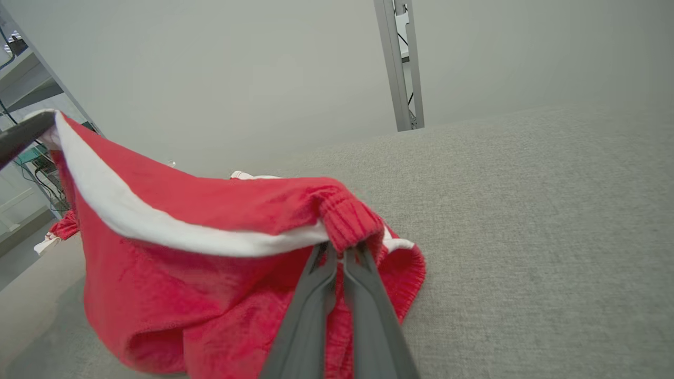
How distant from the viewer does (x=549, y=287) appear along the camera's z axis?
5.31 inches

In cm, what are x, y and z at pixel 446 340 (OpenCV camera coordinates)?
(5.5, 6.6, 13.1)

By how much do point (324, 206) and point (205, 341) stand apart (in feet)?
0.342

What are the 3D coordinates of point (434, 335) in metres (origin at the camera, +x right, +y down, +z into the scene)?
(0.051, 0.065, 0.134)

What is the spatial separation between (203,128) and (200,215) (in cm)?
79.2

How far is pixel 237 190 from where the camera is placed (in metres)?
0.126

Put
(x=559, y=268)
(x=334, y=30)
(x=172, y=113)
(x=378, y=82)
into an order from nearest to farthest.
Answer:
(x=559, y=268) < (x=334, y=30) < (x=378, y=82) < (x=172, y=113)

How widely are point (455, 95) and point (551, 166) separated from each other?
45.2 centimetres

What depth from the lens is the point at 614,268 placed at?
132 millimetres

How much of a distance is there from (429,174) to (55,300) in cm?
42.7

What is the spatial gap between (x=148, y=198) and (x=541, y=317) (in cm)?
21.3

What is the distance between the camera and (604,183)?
0.584 ft

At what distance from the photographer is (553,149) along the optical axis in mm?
228

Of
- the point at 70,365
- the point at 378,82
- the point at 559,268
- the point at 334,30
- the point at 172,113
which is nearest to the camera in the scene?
the point at 559,268

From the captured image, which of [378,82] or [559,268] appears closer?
[559,268]

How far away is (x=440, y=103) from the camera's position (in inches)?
23.87

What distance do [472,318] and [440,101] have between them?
590mm

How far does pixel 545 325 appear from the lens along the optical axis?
12.2 centimetres

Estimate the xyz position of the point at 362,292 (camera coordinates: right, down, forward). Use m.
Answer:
(0.007, 0.022, 0.069)

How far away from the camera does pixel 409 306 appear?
0.149 metres

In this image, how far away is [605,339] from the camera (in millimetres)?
110

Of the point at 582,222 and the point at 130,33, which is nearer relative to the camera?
the point at 582,222
